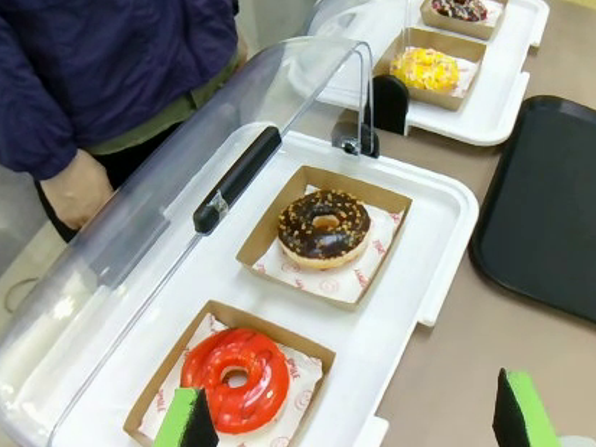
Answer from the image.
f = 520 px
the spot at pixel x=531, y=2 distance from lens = 83 cm
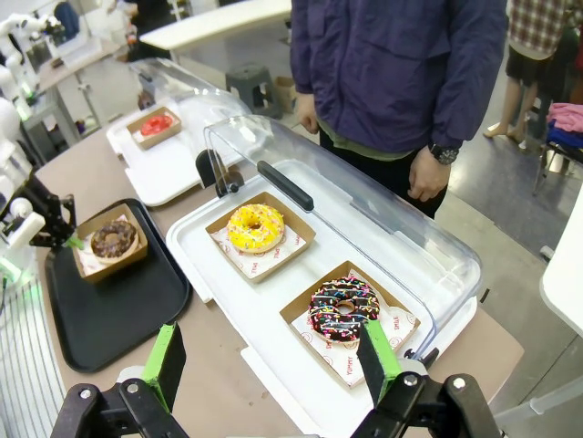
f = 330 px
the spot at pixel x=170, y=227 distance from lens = 61 cm
